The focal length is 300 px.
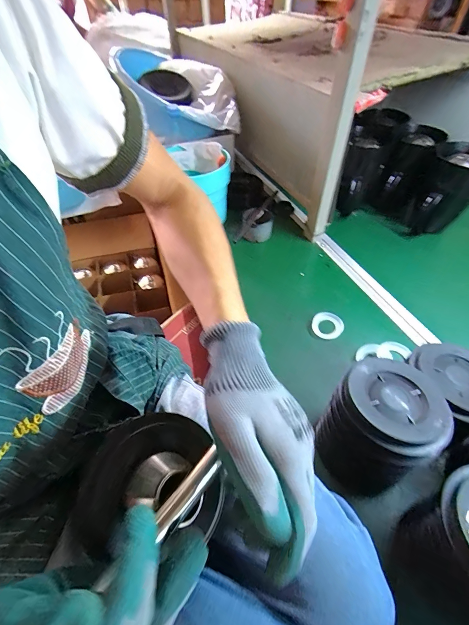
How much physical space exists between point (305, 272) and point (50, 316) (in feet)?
1.854

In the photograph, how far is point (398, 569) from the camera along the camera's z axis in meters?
0.369

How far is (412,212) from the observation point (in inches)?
31.20

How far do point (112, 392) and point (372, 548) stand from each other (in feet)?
1.046

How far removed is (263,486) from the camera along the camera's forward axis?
173mm

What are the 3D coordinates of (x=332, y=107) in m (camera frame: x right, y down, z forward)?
(0.193, -0.406, 0.585)

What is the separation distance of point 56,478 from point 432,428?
41.5 centimetres

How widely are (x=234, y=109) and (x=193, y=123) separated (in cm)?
12.4

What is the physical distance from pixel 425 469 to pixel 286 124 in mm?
841

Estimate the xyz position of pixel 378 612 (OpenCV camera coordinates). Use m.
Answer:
(0.118, 0.246, 0.242)

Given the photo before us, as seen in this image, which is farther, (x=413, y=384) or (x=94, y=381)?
(x=413, y=384)

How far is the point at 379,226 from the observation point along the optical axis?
2.786ft

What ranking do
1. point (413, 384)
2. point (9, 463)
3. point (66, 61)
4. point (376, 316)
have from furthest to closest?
point (376, 316), point (413, 384), point (9, 463), point (66, 61)

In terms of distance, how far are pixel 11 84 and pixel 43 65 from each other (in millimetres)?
37

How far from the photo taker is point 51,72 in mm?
190

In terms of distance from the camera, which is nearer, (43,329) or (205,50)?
(43,329)

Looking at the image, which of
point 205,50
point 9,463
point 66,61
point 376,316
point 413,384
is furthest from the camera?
point 205,50

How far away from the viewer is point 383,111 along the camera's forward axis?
33.77 inches

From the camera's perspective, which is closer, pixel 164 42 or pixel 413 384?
pixel 413 384

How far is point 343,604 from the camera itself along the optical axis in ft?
0.784

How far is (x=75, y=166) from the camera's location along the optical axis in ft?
0.786

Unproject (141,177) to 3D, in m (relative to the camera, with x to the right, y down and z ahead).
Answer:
(-0.096, -0.140, 0.307)

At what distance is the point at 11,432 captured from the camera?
25.0 cm
